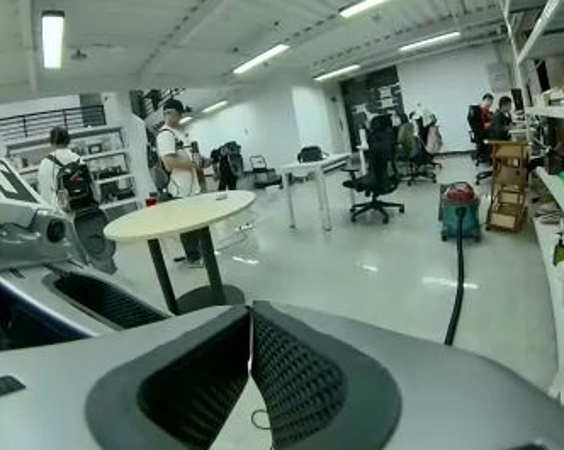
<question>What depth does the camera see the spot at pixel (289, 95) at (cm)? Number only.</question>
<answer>494.5</answer>
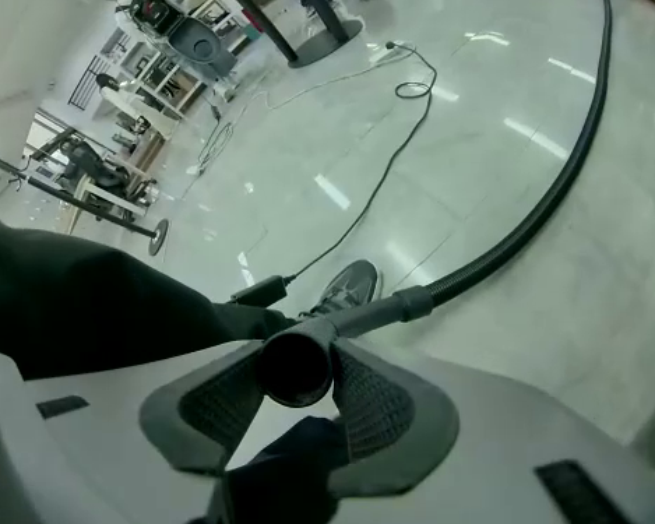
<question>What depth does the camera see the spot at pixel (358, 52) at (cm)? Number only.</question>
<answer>78.2</answer>
